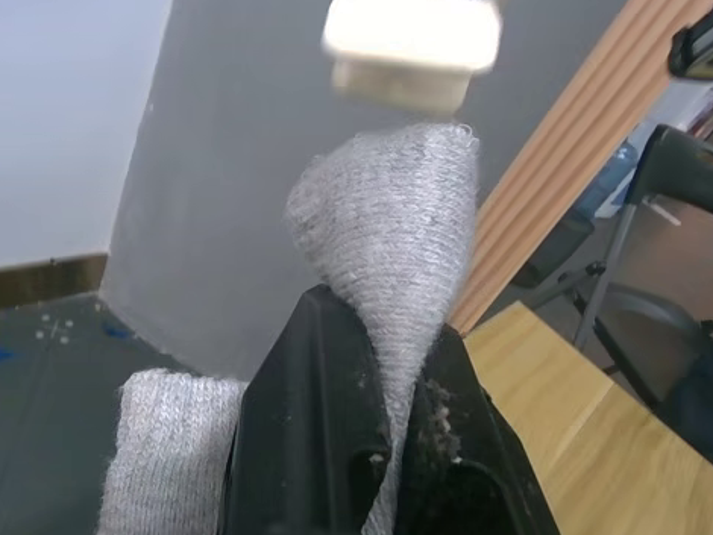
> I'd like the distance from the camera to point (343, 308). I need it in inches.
Approximately 3.0 inches.
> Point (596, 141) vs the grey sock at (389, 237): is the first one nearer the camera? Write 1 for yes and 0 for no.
0
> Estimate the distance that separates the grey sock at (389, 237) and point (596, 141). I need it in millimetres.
Approximately 338 millimetres.
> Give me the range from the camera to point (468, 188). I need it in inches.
Approximately 3.6 inches.
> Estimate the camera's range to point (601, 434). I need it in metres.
Approximately 0.380 metres.
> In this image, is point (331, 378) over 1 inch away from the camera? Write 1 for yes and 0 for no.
1
